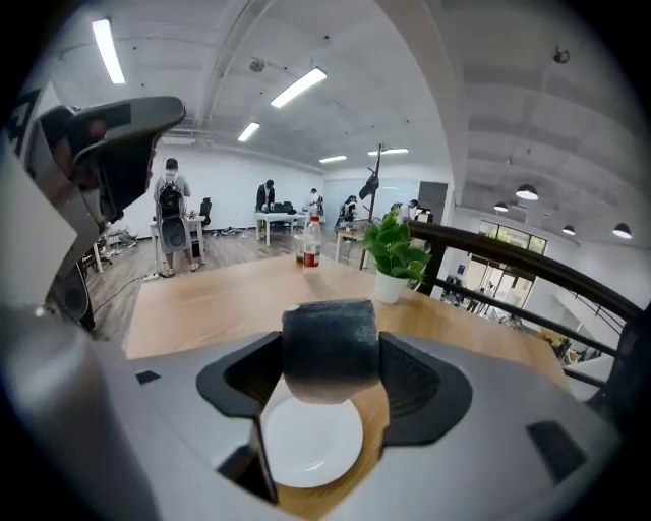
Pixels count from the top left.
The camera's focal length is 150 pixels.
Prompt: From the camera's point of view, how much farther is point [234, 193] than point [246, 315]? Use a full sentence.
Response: Seen from the camera, point [234, 193] lies further off than point [246, 315] by about 4666 mm.

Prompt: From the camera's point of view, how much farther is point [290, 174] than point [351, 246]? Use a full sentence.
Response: Seen from the camera, point [290, 174] lies further off than point [351, 246] by about 1600 mm.

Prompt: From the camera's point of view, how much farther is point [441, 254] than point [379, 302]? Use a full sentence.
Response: Seen from the camera, point [441, 254] lies further off than point [379, 302] by about 108 mm.

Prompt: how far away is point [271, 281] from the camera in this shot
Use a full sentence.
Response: The camera is separated from point [271, 281] by 520 mm.

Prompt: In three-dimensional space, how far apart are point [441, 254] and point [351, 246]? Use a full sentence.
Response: Measured in 3D, the distance from point [441, 254] to point [351, 246] is 3978 mm.

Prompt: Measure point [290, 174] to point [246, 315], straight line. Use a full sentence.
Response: The 3D distance between point [290, 174] and point [246, 315] comes to 7107 mm.

